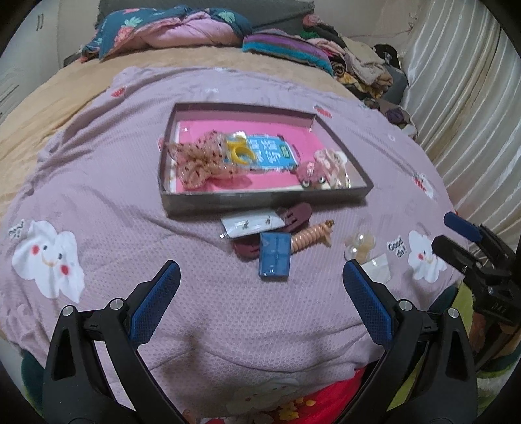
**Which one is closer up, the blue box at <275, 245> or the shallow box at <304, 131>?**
The blue box.

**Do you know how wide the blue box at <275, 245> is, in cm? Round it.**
3 cm.

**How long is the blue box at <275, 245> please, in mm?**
45 mm.

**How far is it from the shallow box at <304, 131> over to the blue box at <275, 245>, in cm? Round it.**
30 cm.

